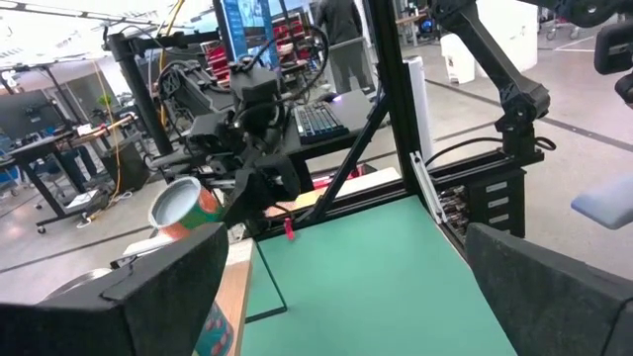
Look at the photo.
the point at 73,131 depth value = 404.9 cm
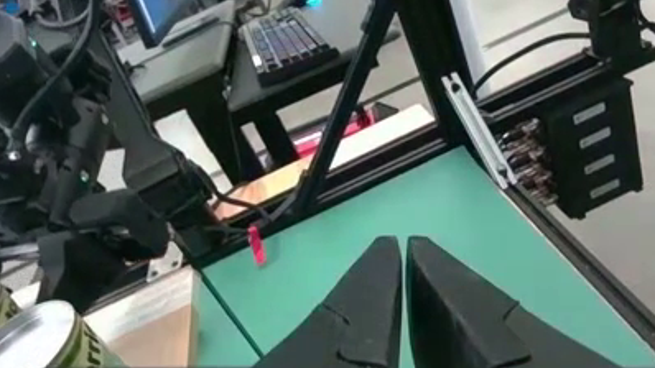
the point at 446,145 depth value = 68.6 cm
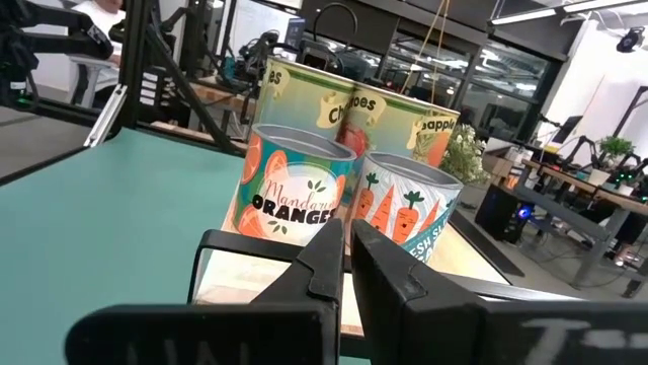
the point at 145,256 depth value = 32.5 cm
